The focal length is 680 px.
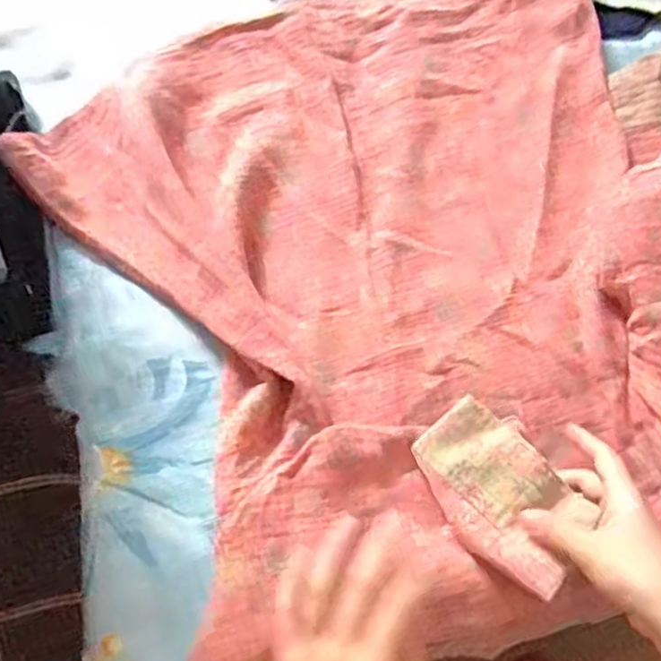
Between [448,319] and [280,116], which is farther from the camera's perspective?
[280,116]

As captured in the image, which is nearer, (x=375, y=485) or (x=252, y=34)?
(x=375, y=485)

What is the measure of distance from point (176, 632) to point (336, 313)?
25.0 centimetres

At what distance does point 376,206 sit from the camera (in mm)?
550

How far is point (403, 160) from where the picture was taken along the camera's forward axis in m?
0.56

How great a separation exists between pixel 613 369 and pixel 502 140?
21.5 cm

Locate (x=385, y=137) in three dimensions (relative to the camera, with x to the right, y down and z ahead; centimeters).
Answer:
(4.8, -15.6, 57.2)

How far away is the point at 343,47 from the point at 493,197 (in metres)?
0.19

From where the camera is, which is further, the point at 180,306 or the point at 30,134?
the point at 30,134

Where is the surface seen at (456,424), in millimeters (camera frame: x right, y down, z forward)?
(89, 66, 466)

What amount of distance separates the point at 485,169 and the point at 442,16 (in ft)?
0.50

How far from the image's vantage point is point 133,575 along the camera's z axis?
47.3 cm

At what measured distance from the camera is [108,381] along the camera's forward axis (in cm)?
52.2

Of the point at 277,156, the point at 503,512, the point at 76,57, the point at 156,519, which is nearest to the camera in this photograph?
the point at 503,512

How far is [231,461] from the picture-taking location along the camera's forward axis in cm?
46.7

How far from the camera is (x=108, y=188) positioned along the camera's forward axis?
0.58m

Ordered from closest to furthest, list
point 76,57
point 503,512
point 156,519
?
point 503,512 → point 156,519 → point 76,57

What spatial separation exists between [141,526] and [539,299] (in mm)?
333

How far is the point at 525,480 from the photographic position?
43.6 centimetres

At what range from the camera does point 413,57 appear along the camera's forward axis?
601 millimetres

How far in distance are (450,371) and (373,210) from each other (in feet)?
0.48

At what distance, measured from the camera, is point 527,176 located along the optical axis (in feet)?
1.80

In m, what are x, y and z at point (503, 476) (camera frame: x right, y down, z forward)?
(0.118, 0.100, 0.441)
